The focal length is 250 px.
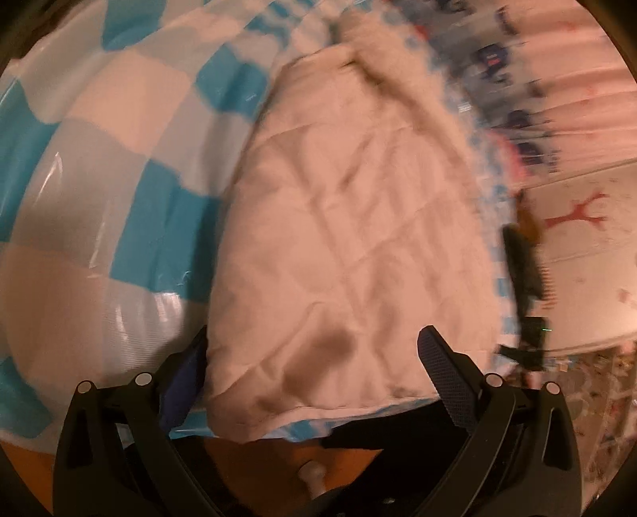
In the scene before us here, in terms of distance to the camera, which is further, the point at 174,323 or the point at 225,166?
the point at 225,166

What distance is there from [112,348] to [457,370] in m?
0.14

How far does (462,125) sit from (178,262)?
3.028ft

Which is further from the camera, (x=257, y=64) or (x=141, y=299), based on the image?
(x=257, y=64)

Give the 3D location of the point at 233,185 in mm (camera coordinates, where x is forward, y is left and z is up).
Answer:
(118, 42, 38)

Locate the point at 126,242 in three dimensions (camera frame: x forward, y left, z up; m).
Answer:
(0.077, 0.076, 0.007)

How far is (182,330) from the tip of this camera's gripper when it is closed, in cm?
6.9

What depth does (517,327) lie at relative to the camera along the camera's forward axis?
71.7 cm

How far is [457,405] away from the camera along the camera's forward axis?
0.233 ft

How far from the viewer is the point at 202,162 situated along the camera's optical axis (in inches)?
4.20

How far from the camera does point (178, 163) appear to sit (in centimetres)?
9.7

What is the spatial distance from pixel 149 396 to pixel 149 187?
3.28 inches

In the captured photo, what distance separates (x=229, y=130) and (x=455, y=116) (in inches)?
32.95

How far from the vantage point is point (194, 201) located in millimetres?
102

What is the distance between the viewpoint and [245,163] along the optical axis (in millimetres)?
122

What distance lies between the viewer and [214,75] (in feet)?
0.38

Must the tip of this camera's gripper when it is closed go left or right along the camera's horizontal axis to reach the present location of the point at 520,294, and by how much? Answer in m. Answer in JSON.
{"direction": "right", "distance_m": 0.769}

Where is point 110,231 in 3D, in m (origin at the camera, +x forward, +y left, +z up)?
(0.073, 0.082, 0.011)

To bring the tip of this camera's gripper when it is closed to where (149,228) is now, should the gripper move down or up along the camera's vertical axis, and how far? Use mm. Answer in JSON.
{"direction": "up", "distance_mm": 48}

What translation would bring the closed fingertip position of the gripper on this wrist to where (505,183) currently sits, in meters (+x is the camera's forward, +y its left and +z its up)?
(0.778, -0.933, 0.411)

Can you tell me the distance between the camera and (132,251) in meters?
0.08

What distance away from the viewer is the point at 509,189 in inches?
38.72

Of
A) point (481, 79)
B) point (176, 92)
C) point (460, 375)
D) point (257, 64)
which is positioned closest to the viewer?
point (460, 375)

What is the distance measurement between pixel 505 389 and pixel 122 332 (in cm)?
14.5

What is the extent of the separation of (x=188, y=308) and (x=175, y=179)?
2.28 inches

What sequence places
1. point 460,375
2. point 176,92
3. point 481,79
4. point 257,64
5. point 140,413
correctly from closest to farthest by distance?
point 140,413 < point 460,375 < point 176,92 < point 257,64 < point 481,79

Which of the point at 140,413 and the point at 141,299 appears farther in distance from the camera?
the point at 141,299
